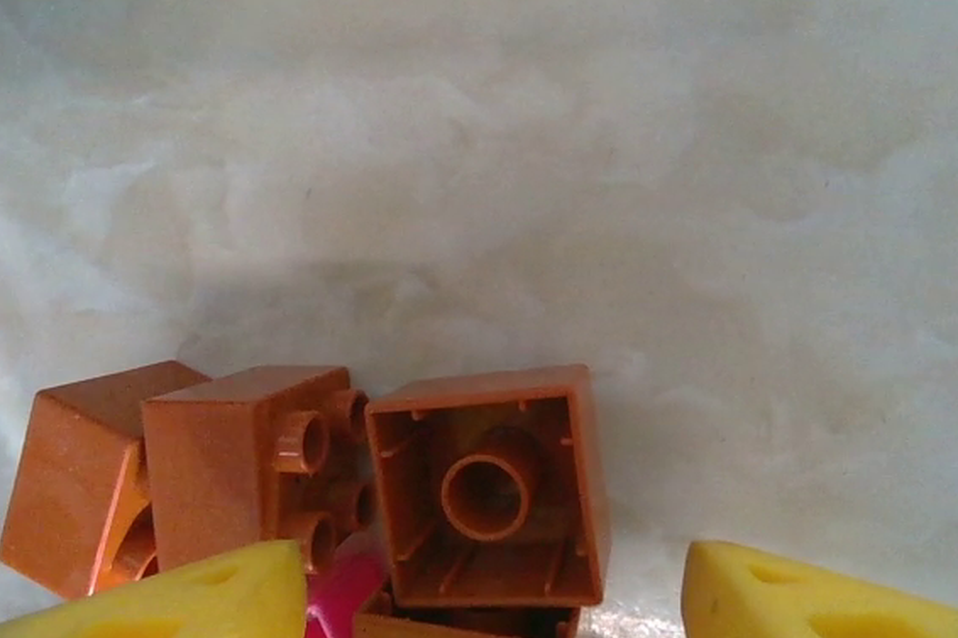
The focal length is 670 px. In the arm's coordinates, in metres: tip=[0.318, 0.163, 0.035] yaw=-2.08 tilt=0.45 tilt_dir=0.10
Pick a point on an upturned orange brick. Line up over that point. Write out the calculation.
Upturned orange brick: pixel (491, 495)
Going straight down, the gripper lands at: (503, 560)
Gap right in the image ≈ -0.004 m
Gap up in the image ≈ 0.007 m
Image right, in the arm's axes = (cos(yaw), sin(yaw)) = (cos(-2.08), sin(-2.08)) = (-0.487, -0.873)
Image up, in the arm's axes = (-sin(yaw), cos(yaw)) = (0.873, -0.487)
Move = gap right · image right + gap up · image up = -0.004 · (-0.487, -0.873) + 0.007 · (0.873, -0.487) = (0.008, 0.000) m
Goal = tip + move = (0.318, 0.163) + (0.008, 0.000) = (0.326, 0.163) m
Distance to move = √(0.008² + 0.000²) = 0.008 m
Lined up already (within 0.02 m)? 0.008 < 0.02, so yes
